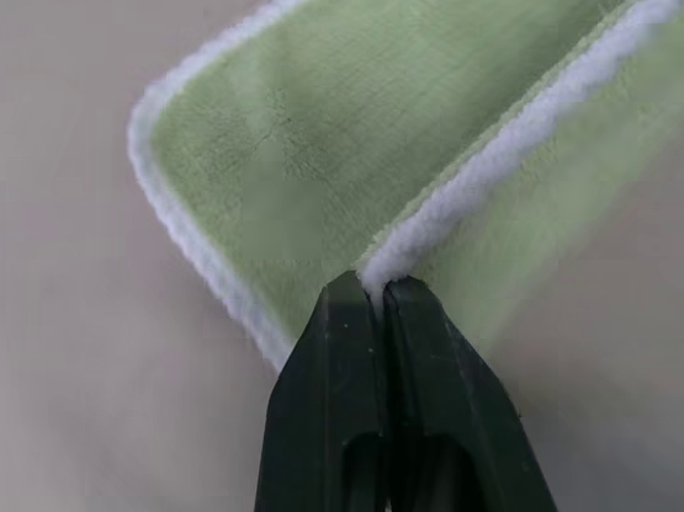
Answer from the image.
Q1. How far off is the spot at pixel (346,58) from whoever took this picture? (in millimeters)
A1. 136 mm.

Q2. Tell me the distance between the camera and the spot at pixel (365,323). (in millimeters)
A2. 73 mm.

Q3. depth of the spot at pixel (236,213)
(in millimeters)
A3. 124 mm.

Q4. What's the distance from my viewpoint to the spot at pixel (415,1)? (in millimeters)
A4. 143 mm.

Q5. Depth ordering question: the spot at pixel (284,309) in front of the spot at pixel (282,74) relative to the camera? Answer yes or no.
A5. Yes.

